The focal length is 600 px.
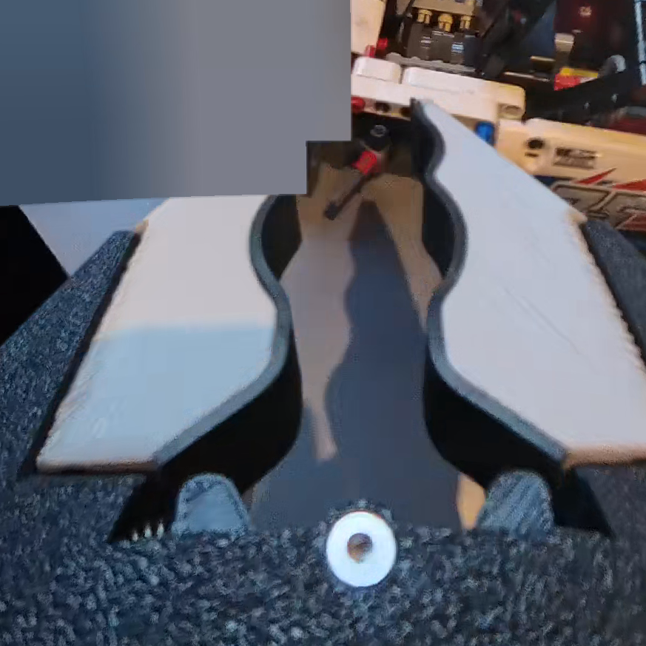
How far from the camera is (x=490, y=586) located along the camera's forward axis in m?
0.056

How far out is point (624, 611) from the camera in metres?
0.054

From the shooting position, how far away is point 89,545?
0.211 ft

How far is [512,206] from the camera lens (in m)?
0.095

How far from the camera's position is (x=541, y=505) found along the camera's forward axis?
0.063m

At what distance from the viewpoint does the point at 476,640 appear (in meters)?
0.053

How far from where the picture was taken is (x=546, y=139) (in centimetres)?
16.4

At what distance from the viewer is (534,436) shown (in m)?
0.069

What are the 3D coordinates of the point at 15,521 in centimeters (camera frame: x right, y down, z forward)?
(-2.9, 1.7, 6.6)

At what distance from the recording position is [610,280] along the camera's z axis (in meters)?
0.083
